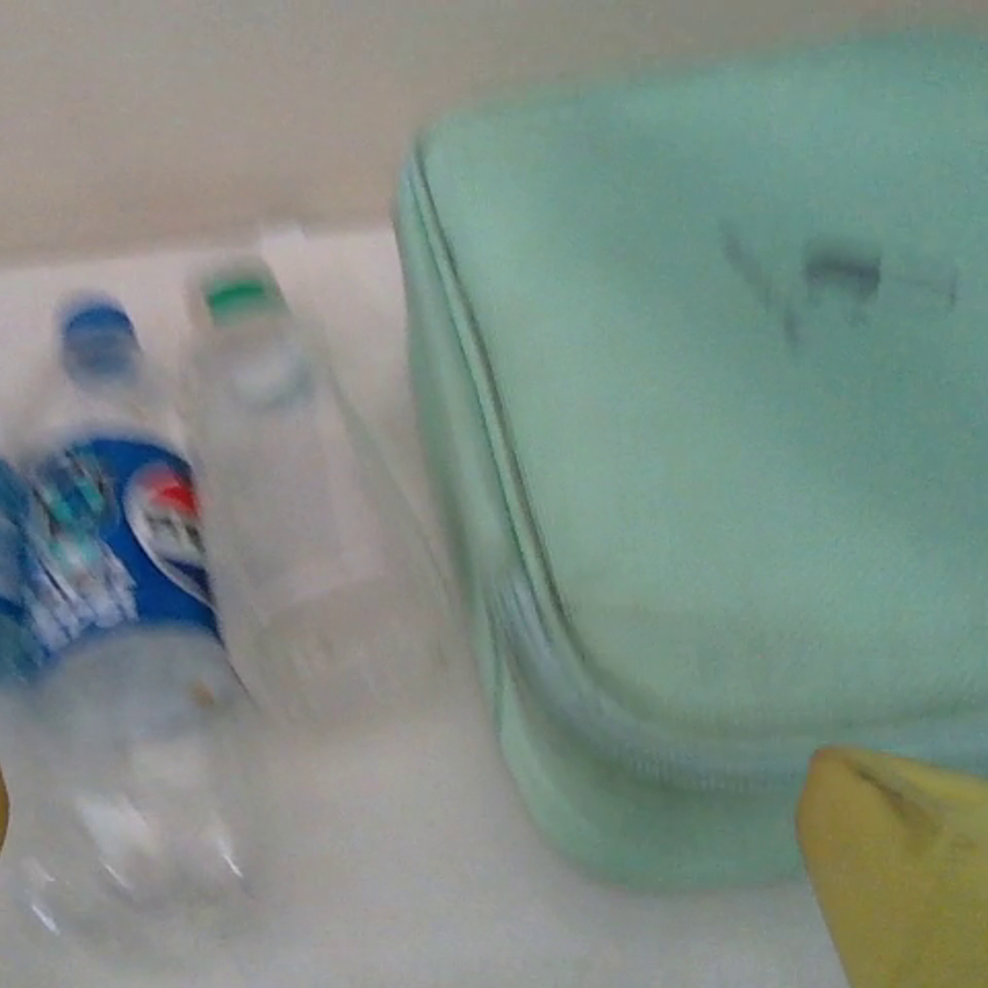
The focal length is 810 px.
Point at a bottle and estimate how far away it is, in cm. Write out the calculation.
Position in the image: (140, 704)
Edge pixels: (31, 624), (217, 624)
Apparent span = 217 - 31 = 186 px
True span: about 5.0 cm
Depth = focal length * true span / apparent span = 810 * 5.0 / 186 = 21.8 cm
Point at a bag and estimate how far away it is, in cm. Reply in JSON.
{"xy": [731, 307], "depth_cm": 21.7}
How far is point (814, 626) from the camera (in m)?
0.156
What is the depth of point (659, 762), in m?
0.149
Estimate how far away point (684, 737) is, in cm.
14.7
